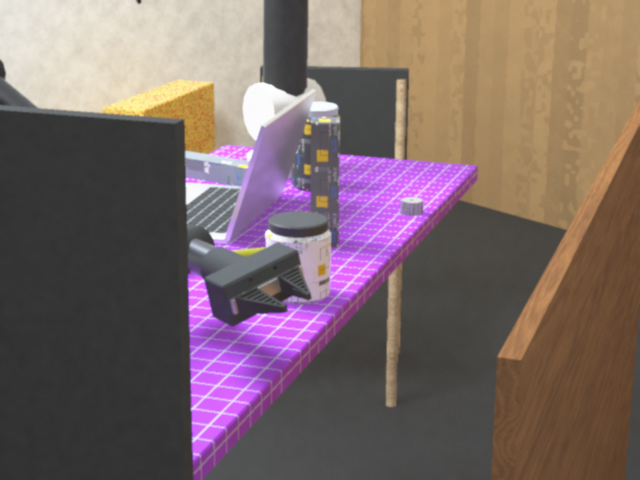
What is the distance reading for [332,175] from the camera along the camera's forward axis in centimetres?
188.9

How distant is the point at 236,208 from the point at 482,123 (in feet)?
11.604

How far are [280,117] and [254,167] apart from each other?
3.78 inches

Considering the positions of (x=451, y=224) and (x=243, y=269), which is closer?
(x=243, y=269)

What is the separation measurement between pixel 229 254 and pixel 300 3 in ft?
2.859

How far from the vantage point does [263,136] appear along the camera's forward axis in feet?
6.133

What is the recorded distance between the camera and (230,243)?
1.939 m

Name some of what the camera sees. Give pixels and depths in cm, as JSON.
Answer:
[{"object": "box", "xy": [326, 171], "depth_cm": 188.8}, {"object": "laptop", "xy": [258, 178], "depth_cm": 195.5}]

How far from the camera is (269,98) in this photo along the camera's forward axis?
2278 mm

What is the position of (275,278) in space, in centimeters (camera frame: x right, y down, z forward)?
(-5.1, 4.4, 146.1)

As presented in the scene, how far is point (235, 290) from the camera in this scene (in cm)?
143.6

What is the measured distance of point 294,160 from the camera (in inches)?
88.12

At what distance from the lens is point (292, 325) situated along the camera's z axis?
5.264 ft

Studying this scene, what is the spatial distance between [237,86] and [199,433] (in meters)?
4.206

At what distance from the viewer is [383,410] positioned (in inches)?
134.66

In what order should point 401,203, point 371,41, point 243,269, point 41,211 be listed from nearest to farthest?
point 41,211 → point 243,269 → point 401,203 → point 371,41

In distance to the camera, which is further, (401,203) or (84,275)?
(401,203)

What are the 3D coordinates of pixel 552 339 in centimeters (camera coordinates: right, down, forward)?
(22.5, 9.6, 123.7)
